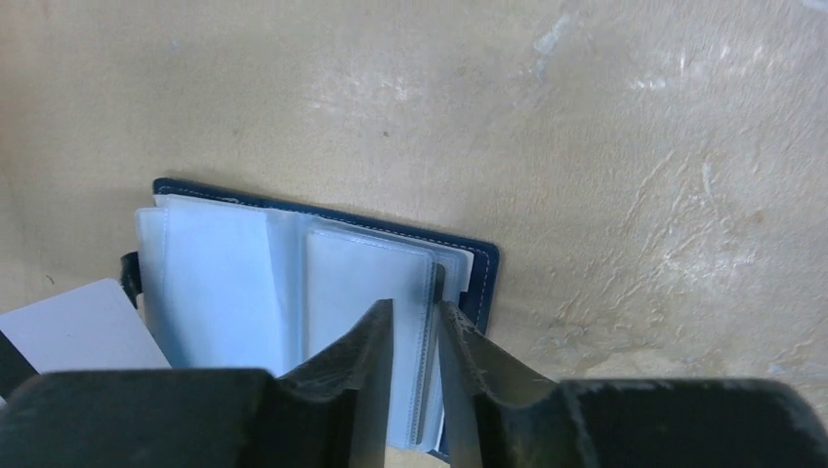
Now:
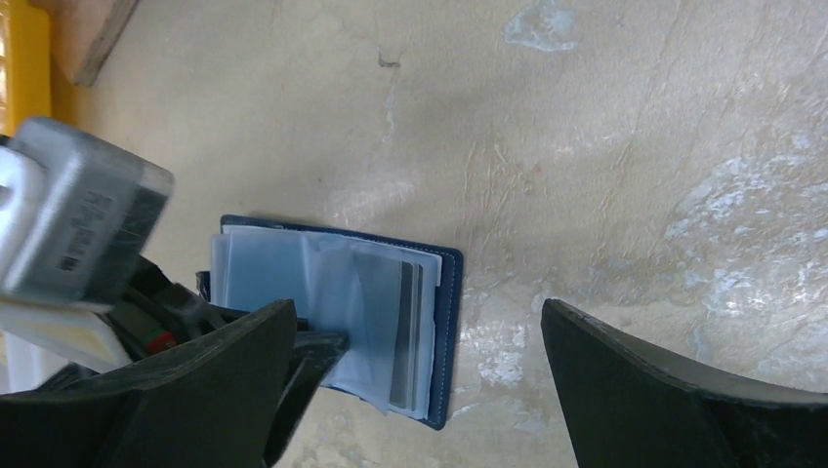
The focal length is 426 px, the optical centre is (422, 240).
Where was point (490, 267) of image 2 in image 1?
[624, 326]
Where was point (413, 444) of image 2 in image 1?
out of view
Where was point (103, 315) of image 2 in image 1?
moved
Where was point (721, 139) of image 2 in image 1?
out of view
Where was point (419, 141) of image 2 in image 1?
[577, 123]
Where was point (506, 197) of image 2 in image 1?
[689, 243]
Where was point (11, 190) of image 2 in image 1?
moved
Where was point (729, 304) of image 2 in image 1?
out of view
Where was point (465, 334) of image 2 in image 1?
hidden
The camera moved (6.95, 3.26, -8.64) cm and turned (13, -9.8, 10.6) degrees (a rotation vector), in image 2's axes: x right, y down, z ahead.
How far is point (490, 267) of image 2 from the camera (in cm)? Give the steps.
In image 1: (624, 326)
Lens distortion: small
Without the rotation = (624, 326) rotated by (-13, 9.8, -10.6) degrees = (766, 394)
Shift in x = 766 − 490 = 276 px
Pixels from centre = 766 − 422 = 344 px
Depth = (focal length × move right − pixels from centre × move ahead) / shift = (426 × 6.95 − 344 × (-8.64)) / 276 = (2960.7 − (-2972.16)) / 276 = 5932.86 / 276 = 21.5 cm
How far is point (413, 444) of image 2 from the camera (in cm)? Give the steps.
In image 1: out of view, so can't triangulate
Depth by eye ≈ 25.3 cm
